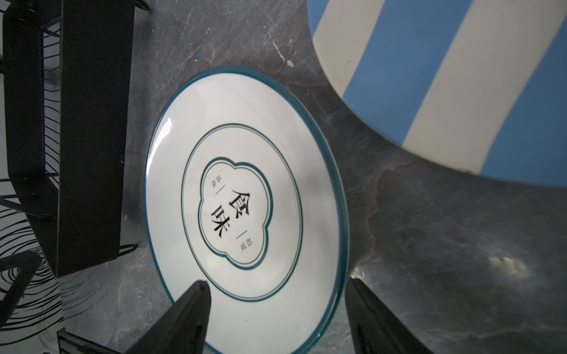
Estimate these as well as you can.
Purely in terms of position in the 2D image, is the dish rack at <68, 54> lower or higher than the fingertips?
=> Higher.
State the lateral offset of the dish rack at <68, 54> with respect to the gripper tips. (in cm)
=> Left by 17.6 cm.
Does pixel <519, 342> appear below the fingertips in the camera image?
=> Yes.
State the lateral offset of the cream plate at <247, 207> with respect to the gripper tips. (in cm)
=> Left by 2.1 cm.
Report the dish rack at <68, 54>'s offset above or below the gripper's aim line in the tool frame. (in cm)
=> Up by 9.9 cm.
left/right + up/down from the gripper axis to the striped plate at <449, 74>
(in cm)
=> Right by 7.9 cm / up by 8.6 cm.
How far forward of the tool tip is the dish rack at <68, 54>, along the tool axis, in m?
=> Approximately 0.135 m.
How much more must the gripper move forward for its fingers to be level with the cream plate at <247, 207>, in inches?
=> Approximately 2.5 in.
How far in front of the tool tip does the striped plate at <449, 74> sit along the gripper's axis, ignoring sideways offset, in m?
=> Approximately 0.036 m.
